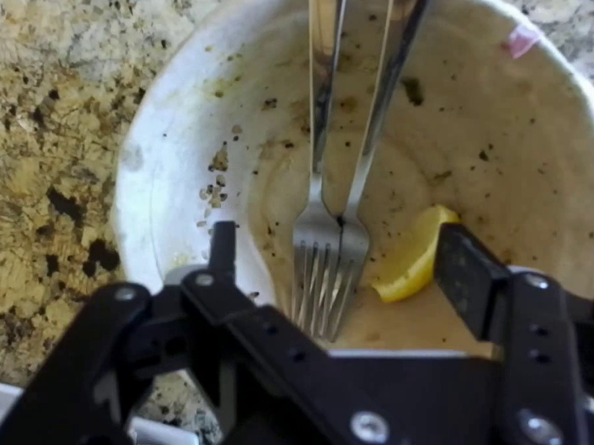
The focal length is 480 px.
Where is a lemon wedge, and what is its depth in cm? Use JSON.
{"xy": [412, 264], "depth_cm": 23.7}
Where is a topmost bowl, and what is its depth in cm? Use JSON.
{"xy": [524, 169], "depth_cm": 20.5}
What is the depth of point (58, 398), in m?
0.082
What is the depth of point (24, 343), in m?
0.338
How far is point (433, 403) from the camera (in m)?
0.084
